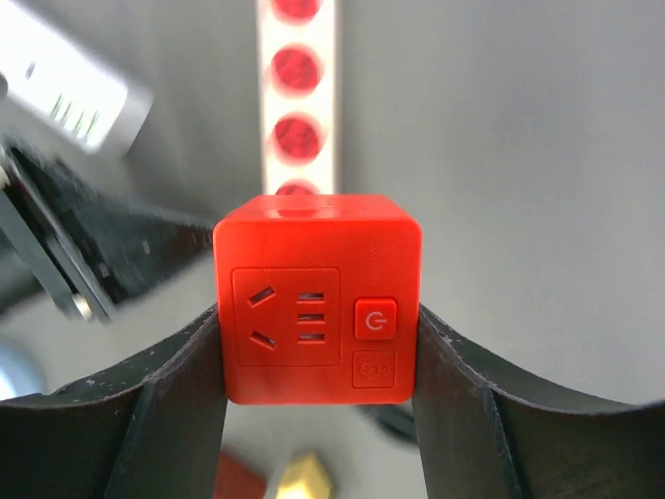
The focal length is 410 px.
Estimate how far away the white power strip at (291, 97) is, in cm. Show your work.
True span ≈ 5.1 cm
Opposite edges: (261, 97), (336, 97)
Span in the image = 336 - 261 = 75 px
Depth = focal length × true span / span in the image = 410 × 5.1 / 75 = 27.9 cm
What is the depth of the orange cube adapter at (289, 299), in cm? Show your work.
True span ≈ 5.6 cm
Opposite edges: (218, 299), (418, 299)
Span in the image = 418 - 218 = 200 px
Depth = focal length × true span / span in the image = 410 × 5.6 / 200 = 11.5 cm
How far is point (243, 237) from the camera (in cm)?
10.8
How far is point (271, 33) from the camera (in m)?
0.27
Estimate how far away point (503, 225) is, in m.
0.29
